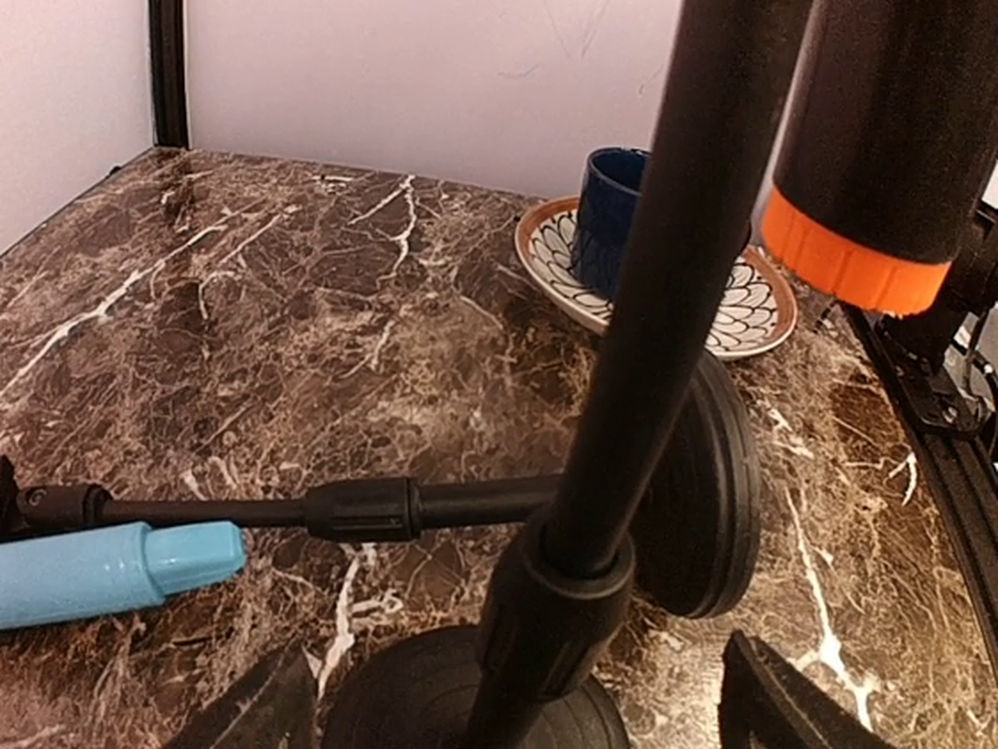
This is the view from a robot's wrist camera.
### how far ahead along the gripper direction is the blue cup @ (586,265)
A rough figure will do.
0.34 m

